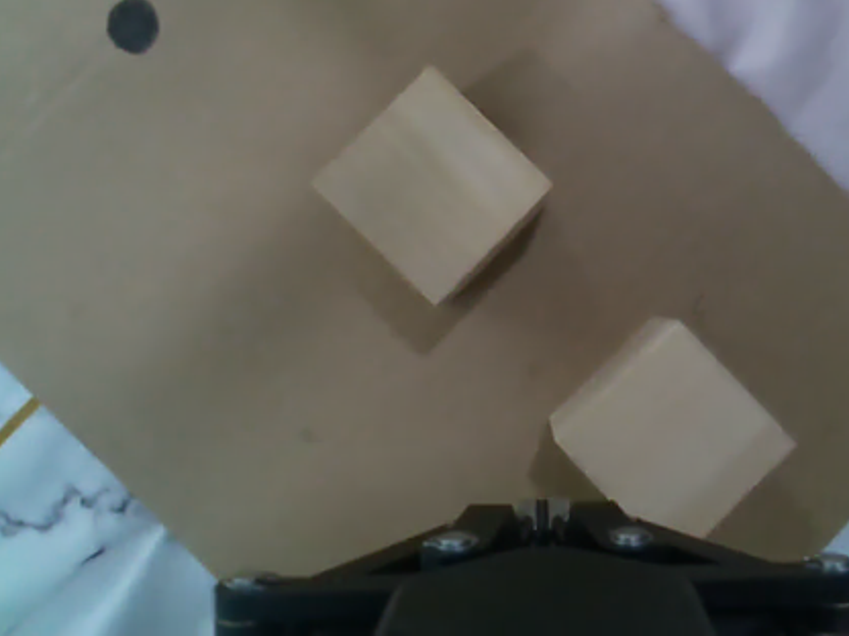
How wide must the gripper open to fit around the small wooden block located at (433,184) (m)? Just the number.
0.062

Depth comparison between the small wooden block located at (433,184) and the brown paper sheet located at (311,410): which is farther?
brown paper sheet

